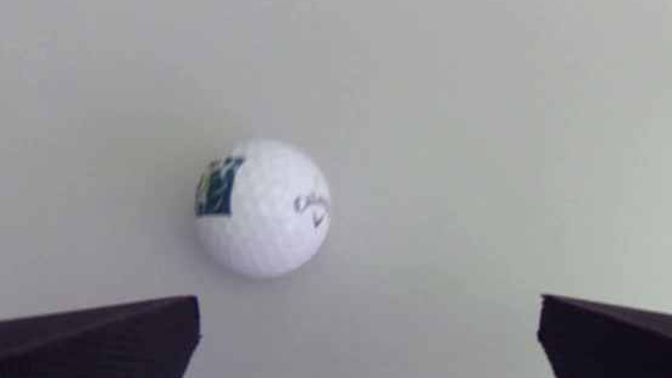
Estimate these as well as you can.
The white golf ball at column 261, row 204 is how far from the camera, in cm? Around 15.5 cm
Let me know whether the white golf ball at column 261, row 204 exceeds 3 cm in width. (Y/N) Y
